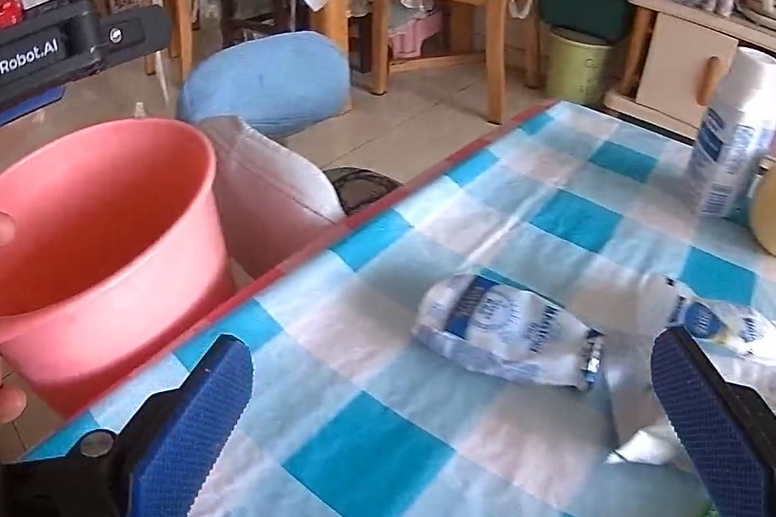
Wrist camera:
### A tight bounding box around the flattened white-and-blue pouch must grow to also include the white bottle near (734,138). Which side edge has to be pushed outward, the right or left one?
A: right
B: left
A

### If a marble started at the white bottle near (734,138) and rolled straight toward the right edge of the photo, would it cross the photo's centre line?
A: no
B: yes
A

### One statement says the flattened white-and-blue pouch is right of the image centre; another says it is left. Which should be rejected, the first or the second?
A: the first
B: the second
B

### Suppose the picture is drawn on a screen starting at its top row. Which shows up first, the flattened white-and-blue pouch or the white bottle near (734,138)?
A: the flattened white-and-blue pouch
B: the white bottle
B

